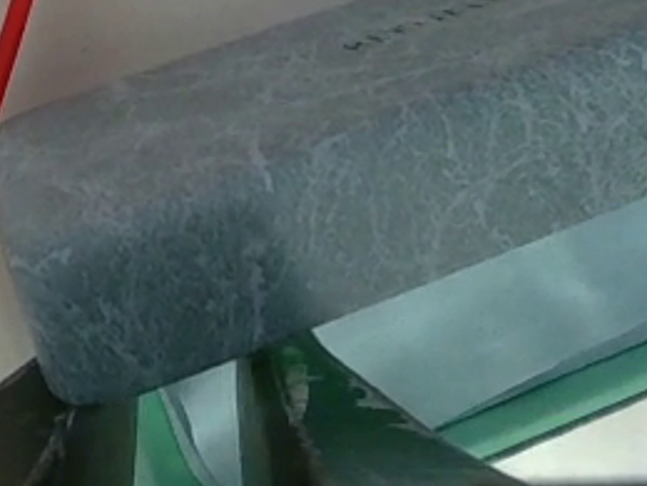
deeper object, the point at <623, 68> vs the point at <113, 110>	The point at <113, 110>
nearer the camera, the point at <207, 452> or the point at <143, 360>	The point at <143, 360>
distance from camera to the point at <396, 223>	95 mm
